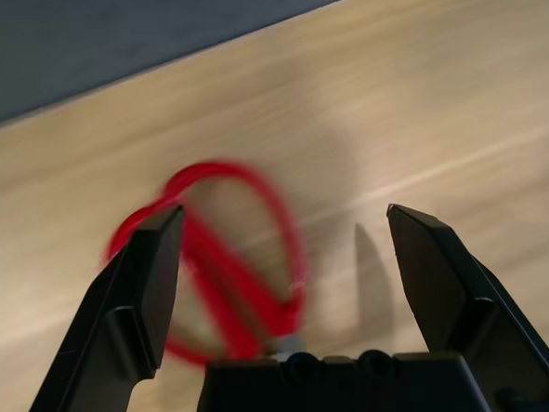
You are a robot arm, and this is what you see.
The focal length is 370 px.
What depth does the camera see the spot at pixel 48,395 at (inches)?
Roughly 2.4 inches from the viewpoint.
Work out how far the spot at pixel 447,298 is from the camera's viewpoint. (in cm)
That's 9.1 centimeters.
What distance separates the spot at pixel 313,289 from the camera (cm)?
About 15.4 centimeters from the camera.
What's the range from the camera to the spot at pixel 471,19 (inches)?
That's 6.1 inches.
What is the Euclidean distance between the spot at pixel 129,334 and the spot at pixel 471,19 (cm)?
Approximately 17.3 centimeters.
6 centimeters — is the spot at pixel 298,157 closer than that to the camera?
No.
